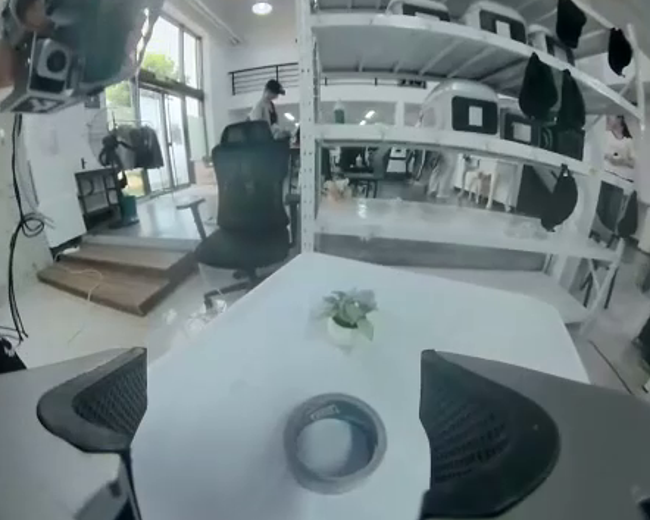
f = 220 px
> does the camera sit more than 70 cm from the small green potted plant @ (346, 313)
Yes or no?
no
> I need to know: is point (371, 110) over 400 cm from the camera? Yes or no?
yes
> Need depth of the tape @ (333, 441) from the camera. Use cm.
20.5 cm
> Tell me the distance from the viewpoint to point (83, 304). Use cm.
106.5 cm
